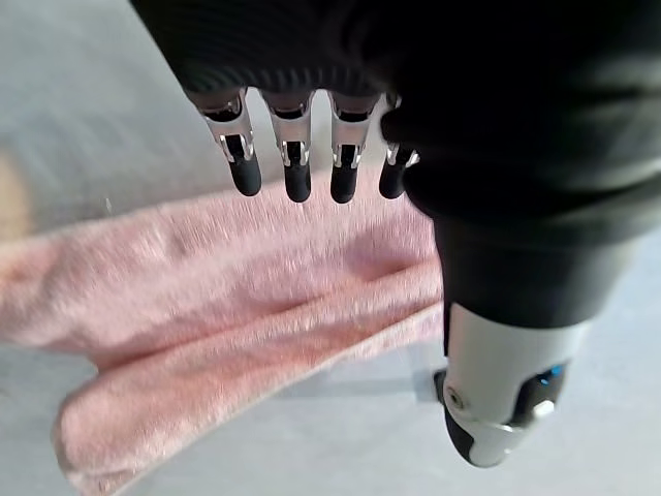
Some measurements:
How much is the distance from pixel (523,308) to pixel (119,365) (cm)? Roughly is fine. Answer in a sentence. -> From pixel (523,308) to pixel (119,365) it is 30 cm.
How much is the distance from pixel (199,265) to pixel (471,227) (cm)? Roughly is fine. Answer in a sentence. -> From pixel (199,265) to pixel (471,227) it is 19 cm.
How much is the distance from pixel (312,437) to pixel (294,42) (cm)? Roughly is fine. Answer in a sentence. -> From pixel (312,437) to pixel (294,42) it is 47 cm.
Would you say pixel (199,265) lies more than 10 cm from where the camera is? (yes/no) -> yes
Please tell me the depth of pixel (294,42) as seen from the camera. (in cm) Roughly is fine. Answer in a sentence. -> From the lens, pixel (294,42) is about 6 cm away.
